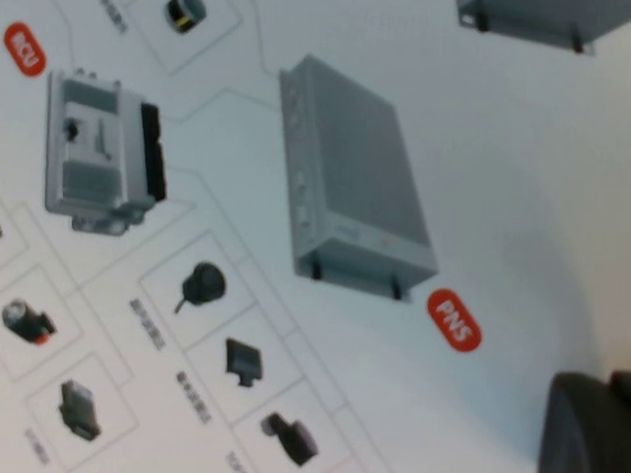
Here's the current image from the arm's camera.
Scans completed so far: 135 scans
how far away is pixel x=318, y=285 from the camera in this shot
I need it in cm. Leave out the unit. 14.1
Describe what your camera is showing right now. It shows a pale printed surface with pictures of grey metal boxes and small black devices, joined by thin lines and marked with red labels.
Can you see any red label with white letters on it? Yes, there is.
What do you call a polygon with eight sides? A polygon with eight sides is called an octagon.
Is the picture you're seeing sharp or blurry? It is rather blurry, so the small labels are hard to read.
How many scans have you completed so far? 135 scans
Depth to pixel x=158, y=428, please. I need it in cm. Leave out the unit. 14.4
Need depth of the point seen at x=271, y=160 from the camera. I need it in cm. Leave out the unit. 14.3
